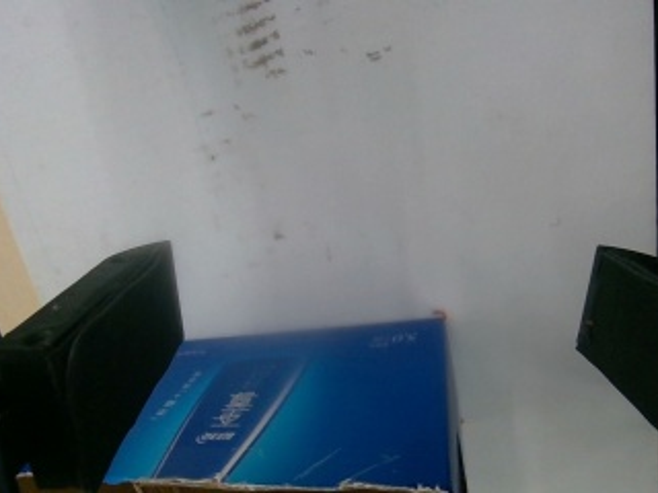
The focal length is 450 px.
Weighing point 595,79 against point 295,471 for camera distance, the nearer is point 295,471.
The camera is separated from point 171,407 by 285 mm.
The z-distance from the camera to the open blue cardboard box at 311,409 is 254 mm.
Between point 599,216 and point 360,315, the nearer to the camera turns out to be point 599,216.
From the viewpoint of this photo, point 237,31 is 306 mm away.
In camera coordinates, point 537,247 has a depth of 306 mm.
